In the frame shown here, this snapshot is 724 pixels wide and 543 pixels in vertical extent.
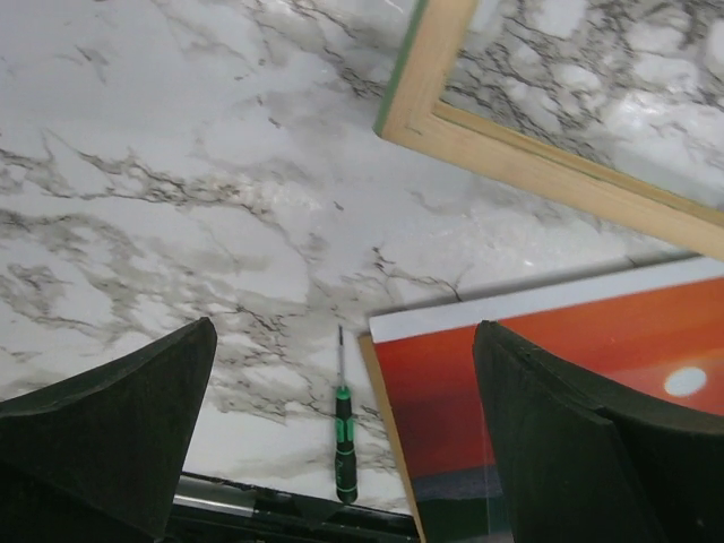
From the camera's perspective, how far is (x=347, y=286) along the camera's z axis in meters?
0.266

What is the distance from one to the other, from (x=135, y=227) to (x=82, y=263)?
0.043 metres

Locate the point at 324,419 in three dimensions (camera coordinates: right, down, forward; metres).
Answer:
(-0.029, 0.101, 0.314)

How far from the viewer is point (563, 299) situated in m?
0.267

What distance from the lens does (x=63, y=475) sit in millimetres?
73

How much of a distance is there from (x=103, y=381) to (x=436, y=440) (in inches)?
10.54

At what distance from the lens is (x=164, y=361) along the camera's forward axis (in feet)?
0.365

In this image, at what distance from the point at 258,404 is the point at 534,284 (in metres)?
0.199

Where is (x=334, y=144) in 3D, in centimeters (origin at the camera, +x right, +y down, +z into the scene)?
(-1.6, -6.8, 22.9)

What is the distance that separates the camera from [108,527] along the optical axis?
8.6 centimetres

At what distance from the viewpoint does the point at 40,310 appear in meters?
0.273

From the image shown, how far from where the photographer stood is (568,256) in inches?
10.12

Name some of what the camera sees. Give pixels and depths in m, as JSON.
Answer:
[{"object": "green screwdriver", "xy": [343, 436], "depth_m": 0.304}]

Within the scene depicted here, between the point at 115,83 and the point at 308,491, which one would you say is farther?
the point at 308,491

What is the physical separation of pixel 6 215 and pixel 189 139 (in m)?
0.117

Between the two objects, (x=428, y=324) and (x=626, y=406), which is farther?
(x=428, y=324)

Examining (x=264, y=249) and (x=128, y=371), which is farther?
(x=264, y=249)

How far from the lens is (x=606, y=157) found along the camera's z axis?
23.2 centimetres
